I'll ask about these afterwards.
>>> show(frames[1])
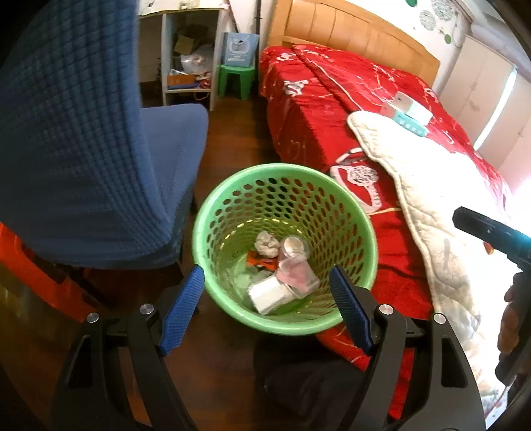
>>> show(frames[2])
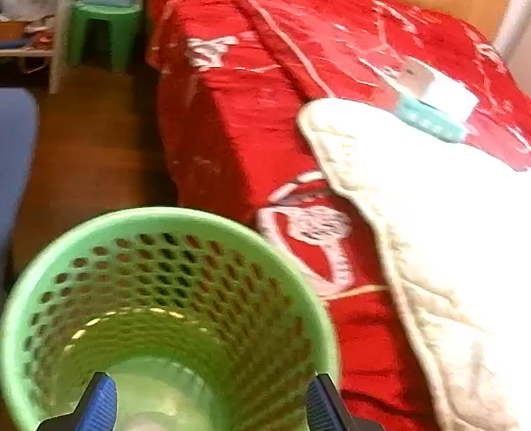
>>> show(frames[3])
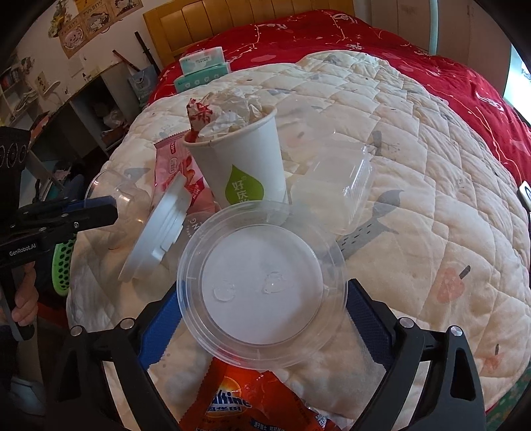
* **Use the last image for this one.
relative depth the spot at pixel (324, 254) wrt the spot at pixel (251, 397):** 43 mm
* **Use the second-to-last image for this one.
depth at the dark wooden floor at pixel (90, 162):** 1092 mm
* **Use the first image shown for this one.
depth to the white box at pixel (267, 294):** 353 mm
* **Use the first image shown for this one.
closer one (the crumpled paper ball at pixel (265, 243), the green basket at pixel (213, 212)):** the green basket
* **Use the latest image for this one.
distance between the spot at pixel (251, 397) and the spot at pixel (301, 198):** 150 mm
